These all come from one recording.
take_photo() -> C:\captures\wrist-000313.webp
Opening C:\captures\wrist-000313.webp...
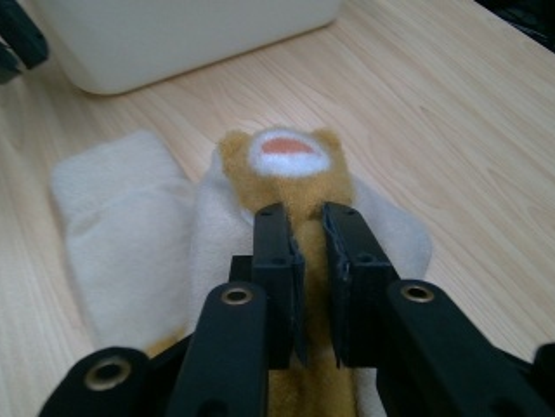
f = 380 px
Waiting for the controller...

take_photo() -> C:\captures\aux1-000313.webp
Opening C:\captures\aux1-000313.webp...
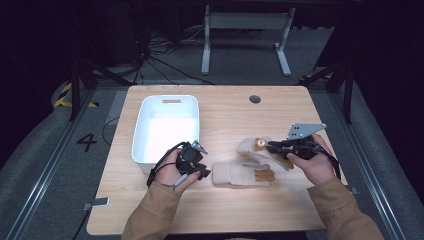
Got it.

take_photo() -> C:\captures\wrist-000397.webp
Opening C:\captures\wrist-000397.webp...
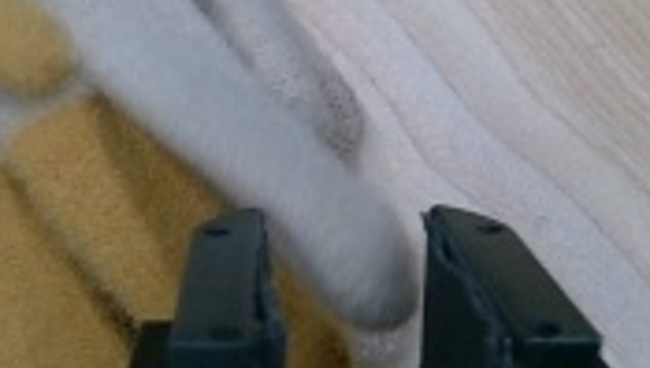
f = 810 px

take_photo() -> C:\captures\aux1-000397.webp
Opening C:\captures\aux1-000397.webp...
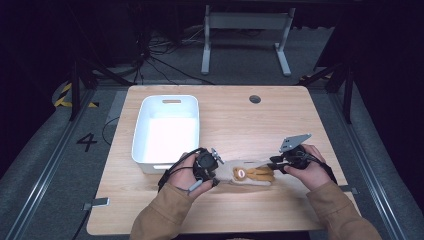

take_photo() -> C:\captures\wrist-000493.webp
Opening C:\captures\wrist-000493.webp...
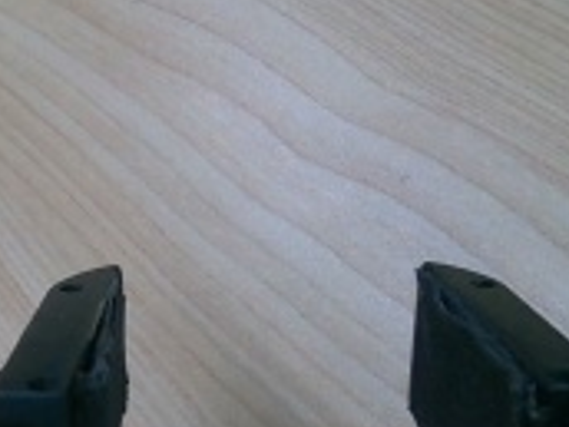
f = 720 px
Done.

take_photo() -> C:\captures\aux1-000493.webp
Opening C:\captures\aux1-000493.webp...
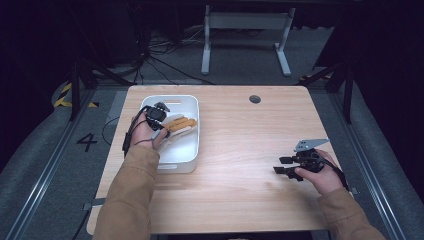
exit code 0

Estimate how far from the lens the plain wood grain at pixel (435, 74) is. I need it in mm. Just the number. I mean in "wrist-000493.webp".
182
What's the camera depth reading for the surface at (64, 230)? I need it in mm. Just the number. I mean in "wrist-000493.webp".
165
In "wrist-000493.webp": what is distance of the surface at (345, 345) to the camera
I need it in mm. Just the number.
148
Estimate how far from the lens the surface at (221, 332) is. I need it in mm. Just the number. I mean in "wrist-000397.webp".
71
